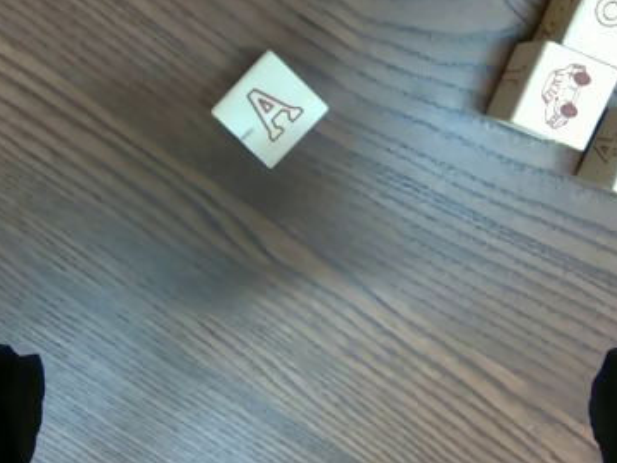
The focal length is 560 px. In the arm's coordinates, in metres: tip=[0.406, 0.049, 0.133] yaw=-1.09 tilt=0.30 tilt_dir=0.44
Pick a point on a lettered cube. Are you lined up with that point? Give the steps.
Lettered cube: at (270, 109)
Where the gripper would land: (289, 214)
Gap right in the picture ≈ -0.007 m
Gap up in the picture ≈ 0.044 m
Picture right, in the arm's axes = (cos(yaw), sin(yaw)) = (cos(-1.09), sin(-1.09)) = (0.462, -0.887)
Picture up, in the arm's axes = (-sin(yaw), cos(yaw)) = (0.887, 0.462)
Move = gap right × picture right + gap up × picture up = -0.007 × (0.462, -0.887) + 0.044 × (0.887, 0.462) = (0.036, 0.027) m
Goal = tip + move = (0.406, 0.049) + (0.036, 0.027) = (0.442, 0.076) m
Distance to move = √(0.036² + 0.027²) = 0.045 m
Lined up (within 0.02 m)? 0.045 ≥ 0.02, so no
